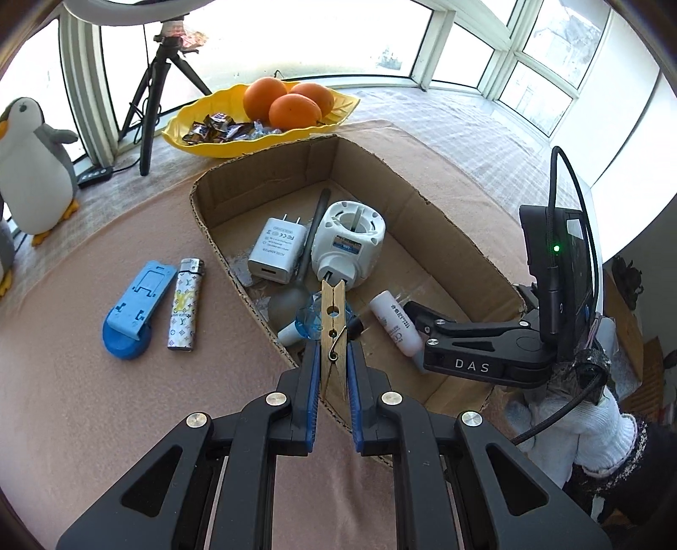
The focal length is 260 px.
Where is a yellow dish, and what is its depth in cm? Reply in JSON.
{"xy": [227, 102], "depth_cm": 32.7}
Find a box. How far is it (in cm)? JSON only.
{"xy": [431, 264], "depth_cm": 23.9}
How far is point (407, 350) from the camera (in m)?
0.184
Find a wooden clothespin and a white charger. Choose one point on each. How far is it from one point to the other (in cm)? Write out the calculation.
Wooden clothespin: at (334, 339), depth ≈ 11.9 cm
White charger: at (273, 257), depth ≈ 19.2 cm
Difference in the image plane ≈ 6.4 cm
Depth difference = 19.2 − 11.9 = 7.3 cm
Distance = √(difference in the image plane² + depth difference²) = √(6.4² + 7.3²) = 9.7 cm
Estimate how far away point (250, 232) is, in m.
0.233
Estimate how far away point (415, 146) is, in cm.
38.9
